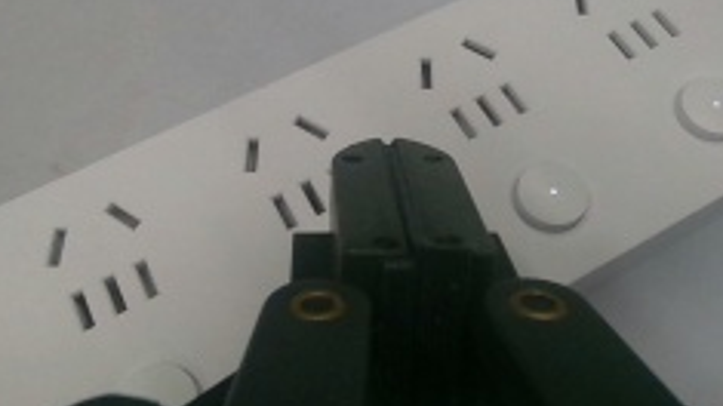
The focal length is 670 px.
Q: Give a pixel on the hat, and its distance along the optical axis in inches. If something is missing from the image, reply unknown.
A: unknown
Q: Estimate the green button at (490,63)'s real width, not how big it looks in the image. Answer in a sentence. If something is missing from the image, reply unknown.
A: unknown
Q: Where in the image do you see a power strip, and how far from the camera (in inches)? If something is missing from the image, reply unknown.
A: (173,201), 5.3 inches
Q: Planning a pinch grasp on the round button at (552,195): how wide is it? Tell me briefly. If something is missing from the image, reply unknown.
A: roughly 0.6 inches
